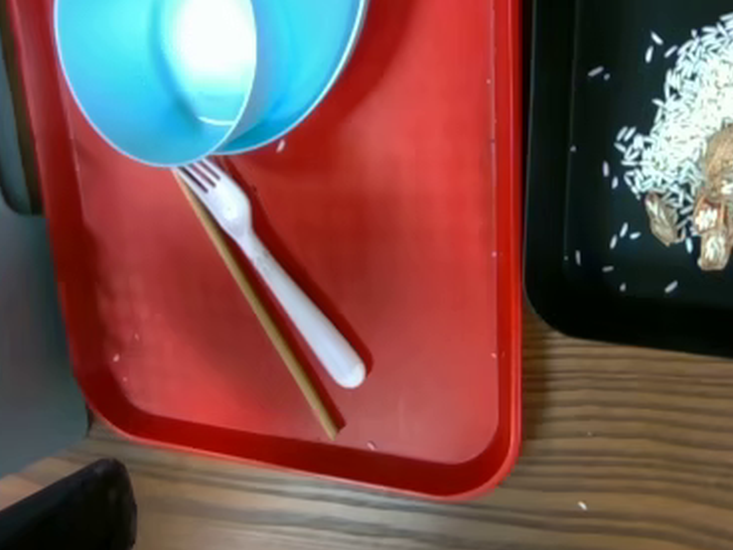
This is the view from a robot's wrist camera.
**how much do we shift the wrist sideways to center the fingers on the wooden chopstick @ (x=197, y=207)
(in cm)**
14.1 cm left

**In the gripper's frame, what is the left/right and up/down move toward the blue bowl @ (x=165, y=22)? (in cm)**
15.1 cm left / 4.2 cm up

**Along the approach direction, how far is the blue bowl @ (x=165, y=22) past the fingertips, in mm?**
295 mm

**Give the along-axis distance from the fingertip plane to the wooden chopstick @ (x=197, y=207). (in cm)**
27.4 cm

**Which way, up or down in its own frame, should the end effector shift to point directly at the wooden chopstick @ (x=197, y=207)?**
down

